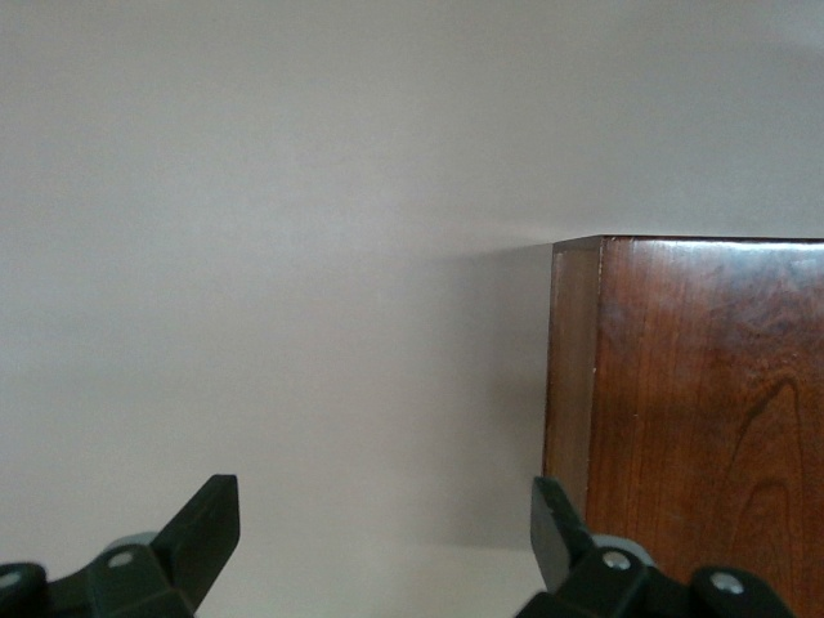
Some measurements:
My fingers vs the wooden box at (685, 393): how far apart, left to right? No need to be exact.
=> Right by 0.24 m
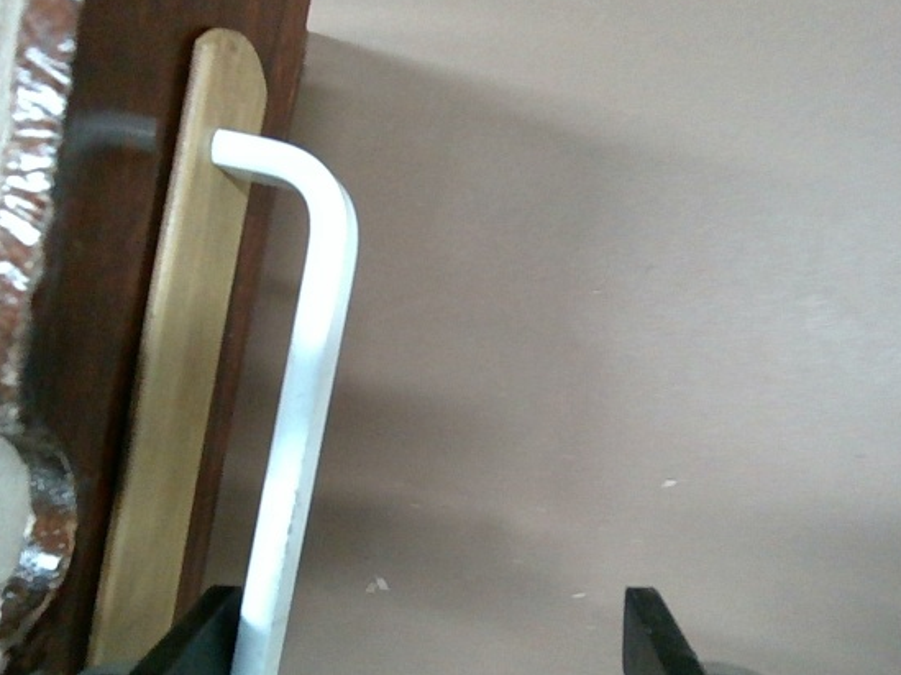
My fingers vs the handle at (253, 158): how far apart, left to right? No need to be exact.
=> Left by 0.04 m
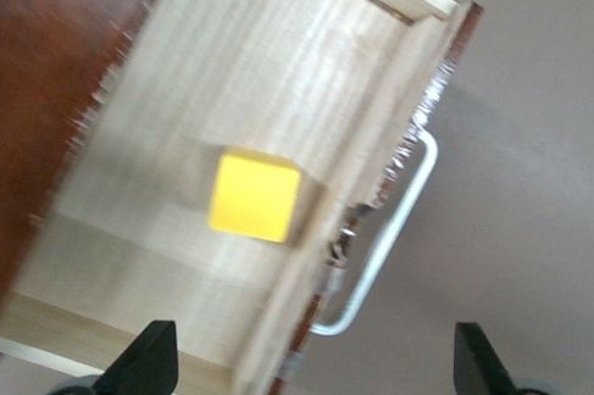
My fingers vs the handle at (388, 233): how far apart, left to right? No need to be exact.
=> Right by 0.04 m
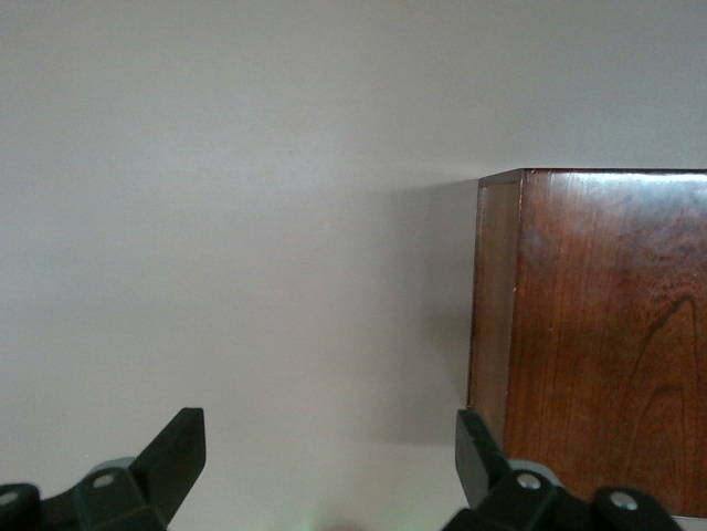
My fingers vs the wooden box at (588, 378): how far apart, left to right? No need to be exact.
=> Right by 0.24 m
